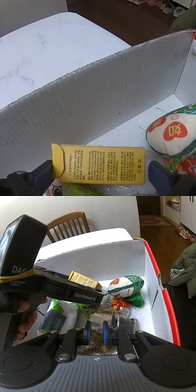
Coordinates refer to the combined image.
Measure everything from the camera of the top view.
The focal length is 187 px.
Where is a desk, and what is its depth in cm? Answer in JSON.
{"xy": [7, 70], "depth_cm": 29.4}
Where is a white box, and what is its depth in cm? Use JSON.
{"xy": [67, 122], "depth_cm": 16.6}
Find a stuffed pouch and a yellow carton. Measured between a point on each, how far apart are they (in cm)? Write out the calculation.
Stuffed pouch: pixel (179, 132), depth ≈ 15.4 cm
Yellow carton: pixel (101, 164), depth ≈ 13.8 cm
Gap in the image plane ≈ 7.2 cm
Depth gap = 15.4 − 13.8 = 1.6 cm
Distance = √(gap in the image plane² + depth gap²) = √(7.2² + 1.6²) = 7.4 cm
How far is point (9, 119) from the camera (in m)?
0.124
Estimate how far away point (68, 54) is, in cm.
30.3
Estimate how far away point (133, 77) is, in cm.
17.0
